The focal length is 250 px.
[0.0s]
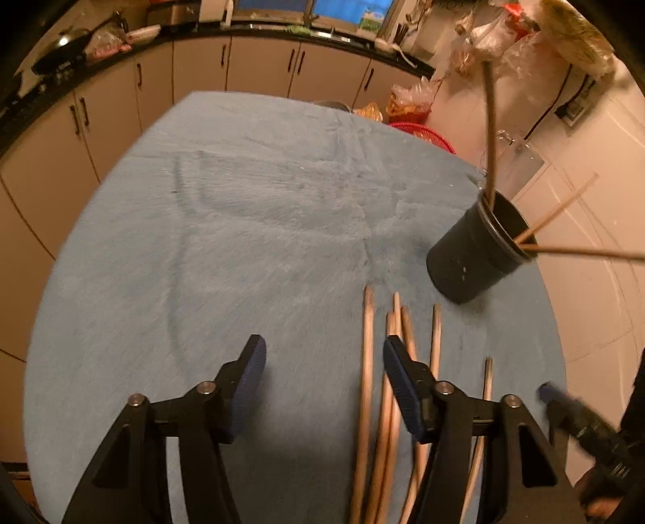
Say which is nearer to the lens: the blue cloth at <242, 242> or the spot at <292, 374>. the spot at <292, 374>
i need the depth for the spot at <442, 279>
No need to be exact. 9 inches
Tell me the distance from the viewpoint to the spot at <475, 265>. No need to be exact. 7 inches
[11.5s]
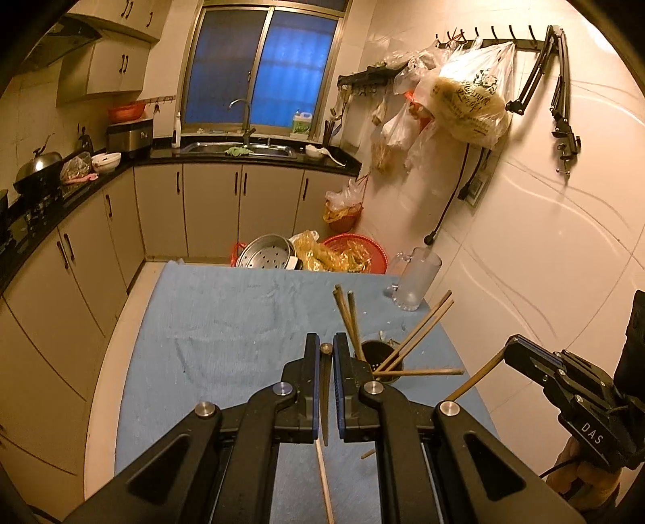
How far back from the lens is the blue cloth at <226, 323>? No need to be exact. 18 inches
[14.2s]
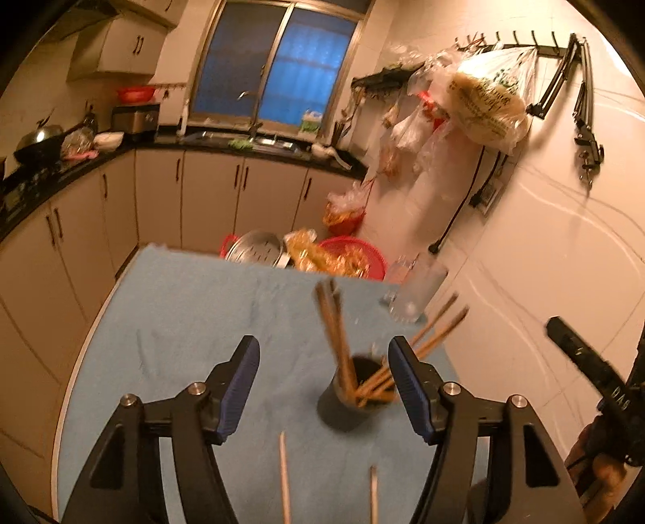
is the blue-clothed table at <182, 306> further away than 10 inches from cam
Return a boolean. true
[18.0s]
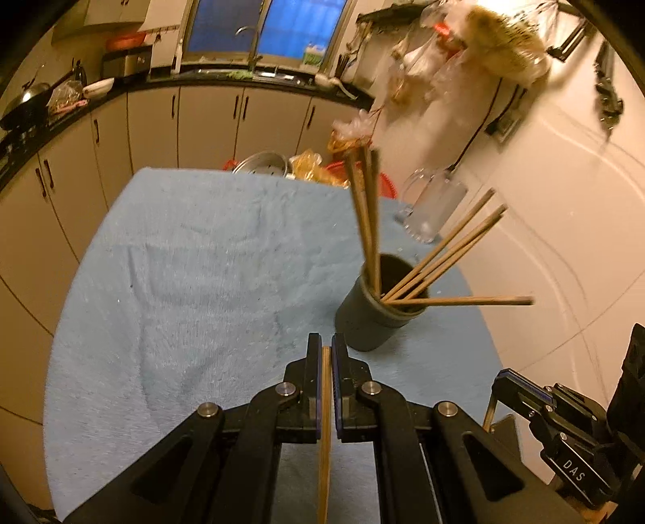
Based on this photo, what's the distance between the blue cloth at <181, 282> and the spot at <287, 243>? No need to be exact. 7 inches
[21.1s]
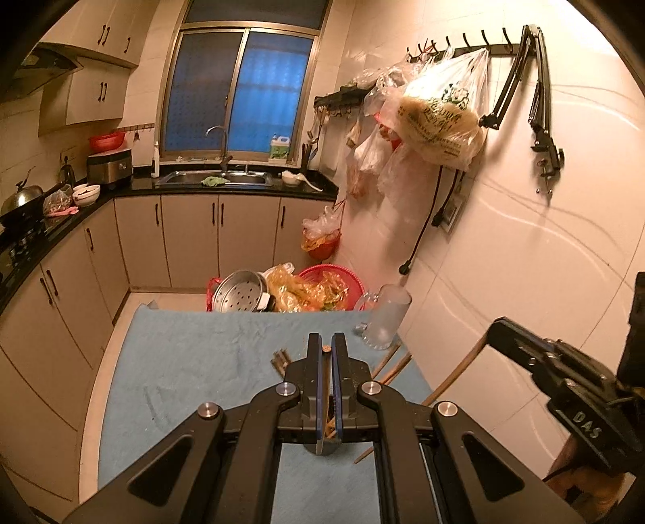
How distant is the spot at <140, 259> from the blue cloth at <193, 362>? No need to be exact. 53 inches
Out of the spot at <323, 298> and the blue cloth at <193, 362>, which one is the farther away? the spot at <323, 298>
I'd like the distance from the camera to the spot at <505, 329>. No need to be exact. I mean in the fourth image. 18 inches
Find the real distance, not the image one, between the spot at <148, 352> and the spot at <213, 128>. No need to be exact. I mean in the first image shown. 12 inches
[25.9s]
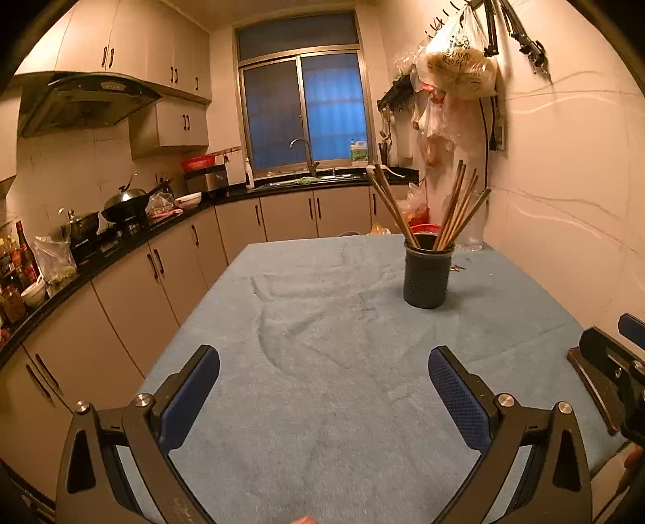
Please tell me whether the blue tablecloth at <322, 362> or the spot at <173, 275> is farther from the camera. the spot at <173, 275>
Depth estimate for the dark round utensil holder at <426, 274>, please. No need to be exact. 14 inches
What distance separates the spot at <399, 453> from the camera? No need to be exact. 7 inches
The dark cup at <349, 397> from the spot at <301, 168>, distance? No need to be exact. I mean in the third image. 51 inches
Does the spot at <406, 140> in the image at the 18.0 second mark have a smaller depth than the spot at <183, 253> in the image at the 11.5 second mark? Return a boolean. true
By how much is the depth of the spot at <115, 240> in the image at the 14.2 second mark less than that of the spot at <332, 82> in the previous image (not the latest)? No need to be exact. 16 inches
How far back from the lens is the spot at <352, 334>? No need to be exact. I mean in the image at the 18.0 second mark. 11 inches
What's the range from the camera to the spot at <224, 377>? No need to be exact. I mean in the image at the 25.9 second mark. 11 inches
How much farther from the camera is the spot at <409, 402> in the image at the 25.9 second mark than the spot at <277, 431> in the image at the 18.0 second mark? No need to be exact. 6 inches
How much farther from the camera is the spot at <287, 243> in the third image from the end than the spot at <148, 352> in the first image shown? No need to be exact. 10 inches
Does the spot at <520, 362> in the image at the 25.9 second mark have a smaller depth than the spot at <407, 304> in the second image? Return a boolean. true
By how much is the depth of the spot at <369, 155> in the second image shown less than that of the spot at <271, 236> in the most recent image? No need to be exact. 16 inches
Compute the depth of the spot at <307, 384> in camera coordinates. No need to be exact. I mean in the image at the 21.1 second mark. 3 inches
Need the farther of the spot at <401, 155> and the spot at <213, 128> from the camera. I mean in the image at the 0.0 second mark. the spot at <401, 155>
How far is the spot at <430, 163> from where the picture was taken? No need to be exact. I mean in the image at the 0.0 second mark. 15 inches
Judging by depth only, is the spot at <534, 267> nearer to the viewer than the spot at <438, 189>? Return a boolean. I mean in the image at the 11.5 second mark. true
